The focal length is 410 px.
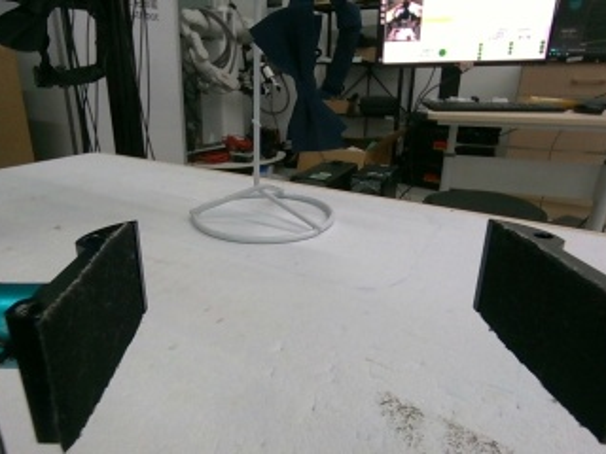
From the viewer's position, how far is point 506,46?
154.8 cm

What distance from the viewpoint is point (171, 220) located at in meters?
0.384

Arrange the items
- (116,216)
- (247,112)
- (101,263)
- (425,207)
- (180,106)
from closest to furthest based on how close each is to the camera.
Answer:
1. (101,263)
2. (116,216)
3. (425,207)
4. (180,106)
5. (247,112)

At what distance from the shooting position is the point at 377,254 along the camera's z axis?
1.074 ft

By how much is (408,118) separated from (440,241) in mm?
2763

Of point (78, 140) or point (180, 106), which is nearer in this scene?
point (78, 140)

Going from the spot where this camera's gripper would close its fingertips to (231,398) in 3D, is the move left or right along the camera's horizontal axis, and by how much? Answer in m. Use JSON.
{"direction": "left", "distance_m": 0.030}

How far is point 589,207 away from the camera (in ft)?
7.251

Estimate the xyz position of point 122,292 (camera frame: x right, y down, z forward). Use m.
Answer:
(-0.039, 0.014, 0.086)

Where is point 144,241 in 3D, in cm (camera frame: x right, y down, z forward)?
(-13.4, 1.2, 33.7)

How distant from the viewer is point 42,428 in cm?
6.1

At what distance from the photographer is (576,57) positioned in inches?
60.50

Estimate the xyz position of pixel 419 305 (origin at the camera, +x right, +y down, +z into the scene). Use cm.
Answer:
(7.0, 4.8, 25.8)

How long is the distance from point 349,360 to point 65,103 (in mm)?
2327

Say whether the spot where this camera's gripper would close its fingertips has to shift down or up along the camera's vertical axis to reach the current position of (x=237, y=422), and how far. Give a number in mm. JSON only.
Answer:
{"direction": "down", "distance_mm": 74}

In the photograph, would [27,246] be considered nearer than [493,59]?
Yes

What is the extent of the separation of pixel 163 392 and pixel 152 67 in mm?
2524

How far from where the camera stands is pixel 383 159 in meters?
2.723

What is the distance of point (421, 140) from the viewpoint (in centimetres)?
275.2

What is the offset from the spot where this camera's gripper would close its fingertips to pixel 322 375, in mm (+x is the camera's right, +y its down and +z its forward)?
(10, 64, 83)

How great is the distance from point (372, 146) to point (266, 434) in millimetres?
2520

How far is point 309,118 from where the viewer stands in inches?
13.50

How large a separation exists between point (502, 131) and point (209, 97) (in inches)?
77.15

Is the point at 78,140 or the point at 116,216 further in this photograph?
the point at 78,140

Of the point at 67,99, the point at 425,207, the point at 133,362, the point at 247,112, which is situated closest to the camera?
the point at 133,362

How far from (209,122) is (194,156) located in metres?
0.318

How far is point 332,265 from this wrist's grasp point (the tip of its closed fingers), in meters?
0.196
